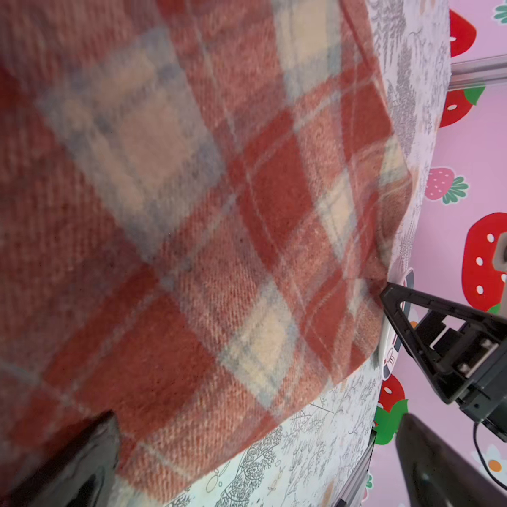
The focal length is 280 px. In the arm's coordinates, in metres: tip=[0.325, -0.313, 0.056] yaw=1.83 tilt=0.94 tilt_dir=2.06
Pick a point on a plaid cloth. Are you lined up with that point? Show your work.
Plaid cloth: at (140, 178)
Where the gripper would land if lowered vertically: (192, 390)
Gap right in the image ≈ -0.013 m
Gap up in the image ≈ 0.075 m
Image right, in the arm's axes = (cos(yaw), sin(yaw)) = (cos(1.83), sin(1.83)) = (-0.256, 0.967)
Image up, in the arm's axes = (-sin(yaw), cos(yaw)) = (-0.967, -0.256)
Move = gap right × image right + gap up × image up = -0.013 × (-0.256, 0.967) + 0.075 × (-0.967, -0.256) = (-0.069, -0.032) m
Goal = tip + move = (0.325, -0.313) + (-0.069, -0.032) = (0.256, -0.345) m
Distance to move = √((-0.069)² + (-0.032)²) = 0.076 m
Lined up (within 0.02 m)? 0.076 ≥ 0.02, so no
